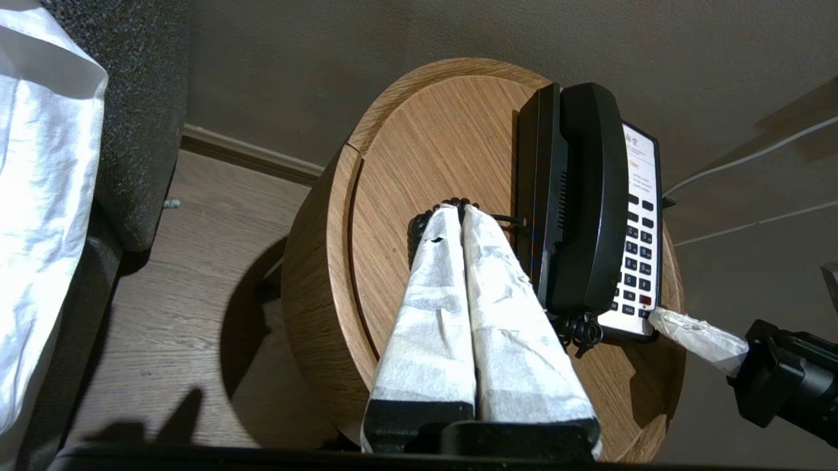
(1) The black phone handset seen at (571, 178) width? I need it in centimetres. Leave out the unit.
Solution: 8.6
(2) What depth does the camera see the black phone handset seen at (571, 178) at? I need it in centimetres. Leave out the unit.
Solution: 35.9
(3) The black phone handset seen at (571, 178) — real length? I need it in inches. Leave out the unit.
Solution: 8.7
